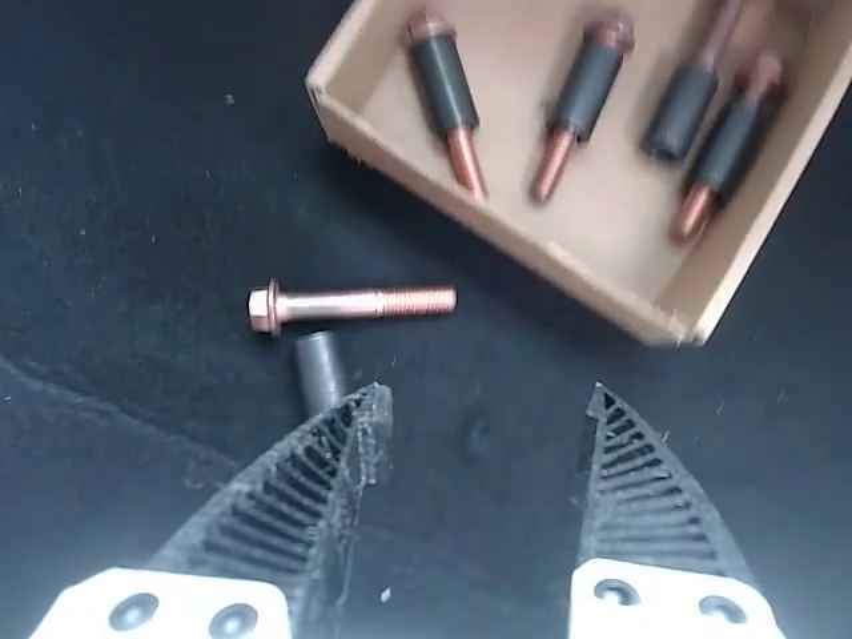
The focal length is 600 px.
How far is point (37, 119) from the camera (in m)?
0.274
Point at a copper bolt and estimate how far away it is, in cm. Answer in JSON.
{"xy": [270, 306], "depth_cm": 23.8}
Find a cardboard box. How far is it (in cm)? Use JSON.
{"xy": [599, 242], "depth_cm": 25.2}
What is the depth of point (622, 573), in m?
0.079
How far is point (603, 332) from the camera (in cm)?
25.7
